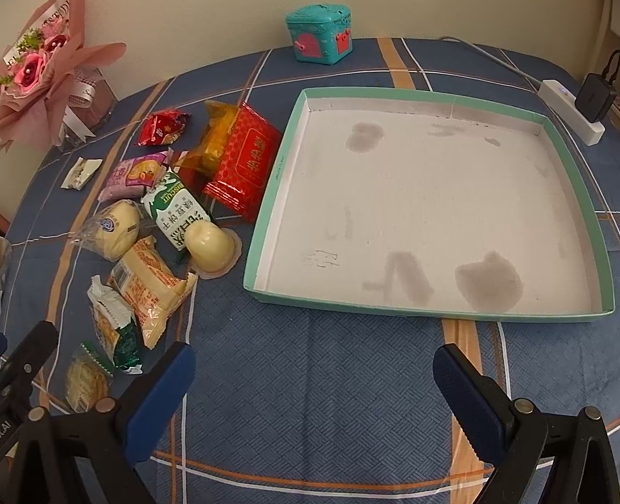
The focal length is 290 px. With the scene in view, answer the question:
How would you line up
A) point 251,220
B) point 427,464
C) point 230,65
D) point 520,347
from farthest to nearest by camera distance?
1. point 230,65
2. point 251,220
3. point 520,347
4. point 427,464

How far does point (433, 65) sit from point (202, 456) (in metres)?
0.518

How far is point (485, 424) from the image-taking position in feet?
0.196

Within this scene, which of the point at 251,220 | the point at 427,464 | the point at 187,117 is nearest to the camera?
the point at 427,464

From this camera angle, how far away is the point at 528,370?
0.147 meters

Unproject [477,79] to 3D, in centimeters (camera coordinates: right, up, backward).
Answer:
(23.3, 24.3, -29.7)

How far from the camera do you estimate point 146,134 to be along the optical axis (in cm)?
29.9

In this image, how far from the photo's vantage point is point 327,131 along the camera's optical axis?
277 mm

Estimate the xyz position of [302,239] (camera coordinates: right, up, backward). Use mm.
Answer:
(-6, 9, -225)

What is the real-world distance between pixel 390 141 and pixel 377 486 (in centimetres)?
28.9

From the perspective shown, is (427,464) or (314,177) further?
(314,177)

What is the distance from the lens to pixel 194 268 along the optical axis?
23.3cm

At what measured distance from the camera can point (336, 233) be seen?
22.3 cm

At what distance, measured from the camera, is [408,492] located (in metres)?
0.127

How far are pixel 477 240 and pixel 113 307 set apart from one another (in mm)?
281

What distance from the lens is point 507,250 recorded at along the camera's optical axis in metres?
0.191

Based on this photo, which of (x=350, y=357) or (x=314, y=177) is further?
(x=314, y=177)

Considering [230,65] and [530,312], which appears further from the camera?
[230,65]

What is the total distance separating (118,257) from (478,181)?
1.114 ft

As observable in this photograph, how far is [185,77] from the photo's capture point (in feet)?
1.445

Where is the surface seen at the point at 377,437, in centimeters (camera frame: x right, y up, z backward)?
(4.3, -11.8, -15.1)

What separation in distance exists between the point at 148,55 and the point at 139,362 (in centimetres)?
56.5

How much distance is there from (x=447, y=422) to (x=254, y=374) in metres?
0.136
